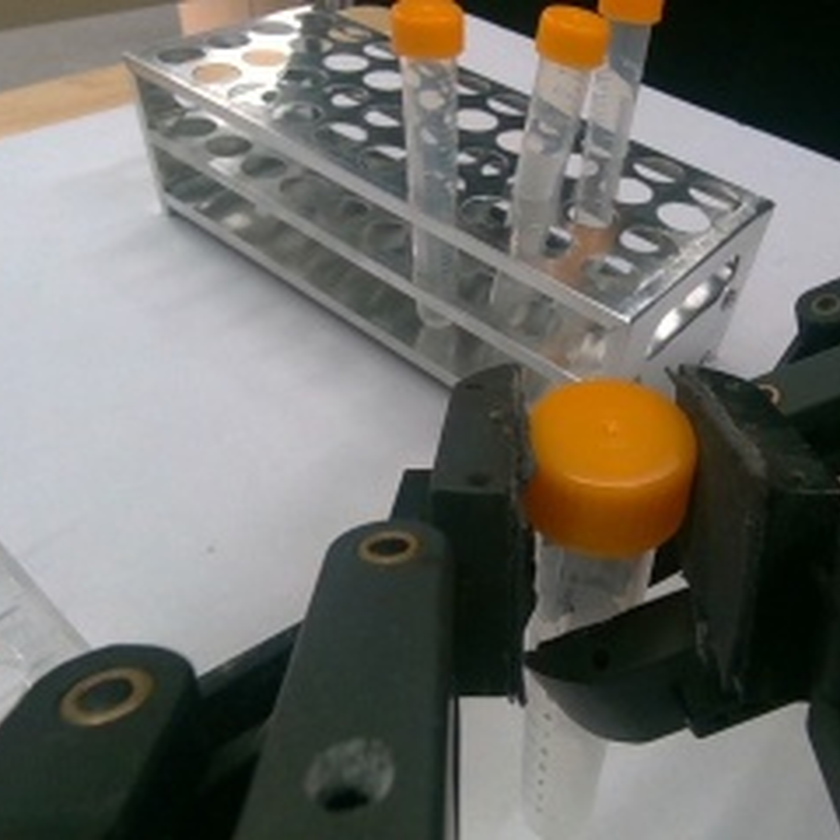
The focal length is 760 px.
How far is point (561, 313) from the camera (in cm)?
24.1
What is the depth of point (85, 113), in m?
0.457
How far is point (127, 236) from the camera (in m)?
0.339
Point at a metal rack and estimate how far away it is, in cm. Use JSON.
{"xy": [271, 96], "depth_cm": 28.9}
